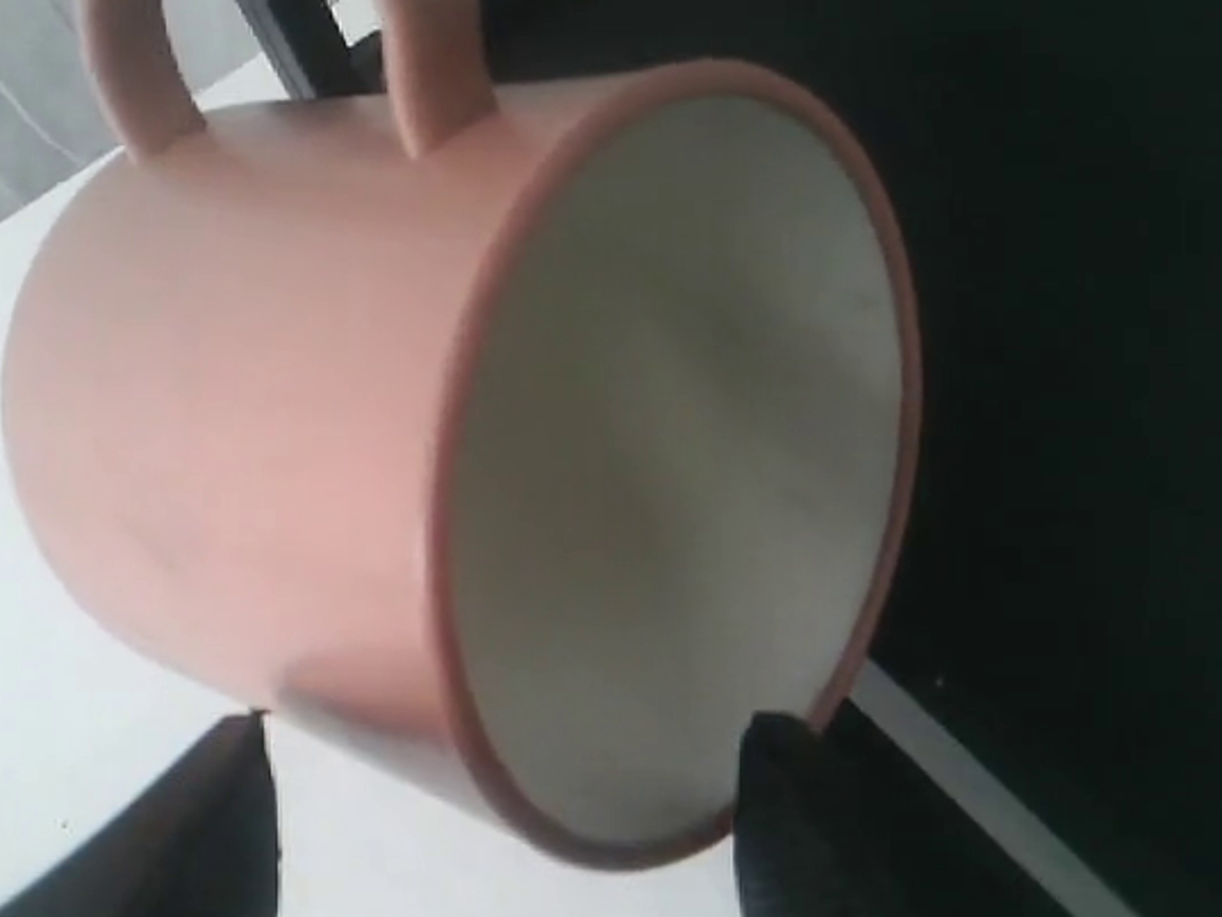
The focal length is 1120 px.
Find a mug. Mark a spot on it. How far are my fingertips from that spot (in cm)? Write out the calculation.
Where the fingertips would meet: at (505, 794), depth ≈ 12.0 cm
Mug: at (340, 465), depth ≈ 10.1 cm
Ahead = object depth − fingertip depth = 10.1 − 12.0 = -1.9 cm
Right of the fingertips ≈ -1.5 cm
Down from the fingertips ≈ -3.5 cm
Straight-line distance = √(ahead² + right² + down²) = √((-1.9)² + (-1.5)² + (-3.5)²) = 4.3 cm
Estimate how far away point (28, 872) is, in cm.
37.4
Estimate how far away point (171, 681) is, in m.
0.394
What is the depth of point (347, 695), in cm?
11.0
